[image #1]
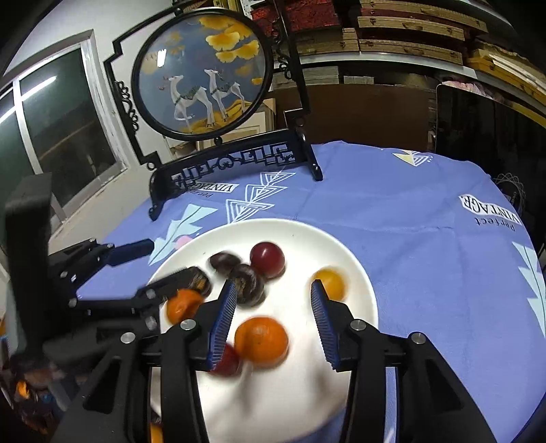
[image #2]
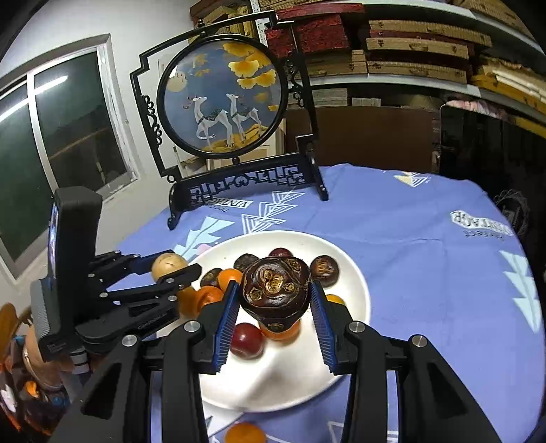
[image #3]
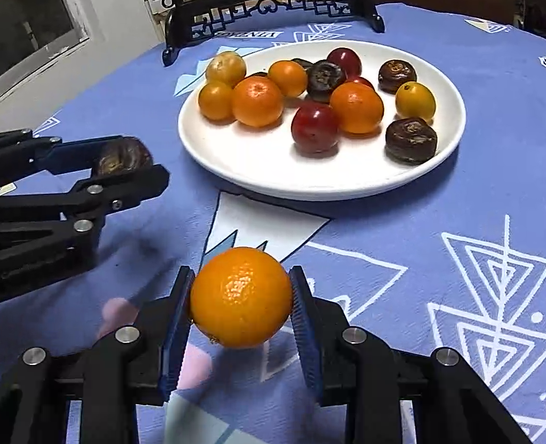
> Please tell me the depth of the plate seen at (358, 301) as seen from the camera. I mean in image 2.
21.3 cm
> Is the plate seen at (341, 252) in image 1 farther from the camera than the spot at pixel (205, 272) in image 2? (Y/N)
N
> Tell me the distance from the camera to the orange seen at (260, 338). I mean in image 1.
14.9 cm
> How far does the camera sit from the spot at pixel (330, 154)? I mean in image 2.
114.4 cm
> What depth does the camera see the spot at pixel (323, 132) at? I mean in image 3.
22.4 cm
